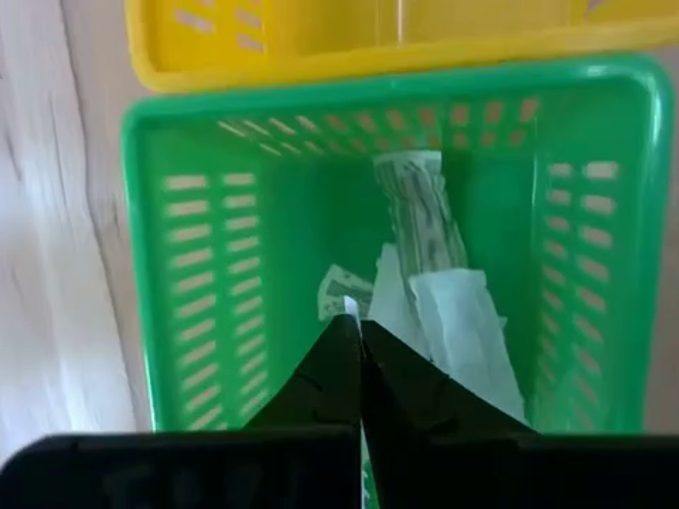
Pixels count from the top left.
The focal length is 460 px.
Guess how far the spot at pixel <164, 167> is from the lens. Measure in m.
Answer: 0.116 meters
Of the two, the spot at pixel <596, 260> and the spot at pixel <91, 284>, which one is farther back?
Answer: The spot at pixel <91, 284>
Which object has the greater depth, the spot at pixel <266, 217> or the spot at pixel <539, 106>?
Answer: The spot at pixel <266, 217>
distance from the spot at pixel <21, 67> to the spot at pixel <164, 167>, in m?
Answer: 0.117 meters
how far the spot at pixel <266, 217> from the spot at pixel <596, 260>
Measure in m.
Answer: 0.099 meters
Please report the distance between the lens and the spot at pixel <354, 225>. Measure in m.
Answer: 0.153 meters
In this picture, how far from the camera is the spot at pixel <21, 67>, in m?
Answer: 0.179 meters
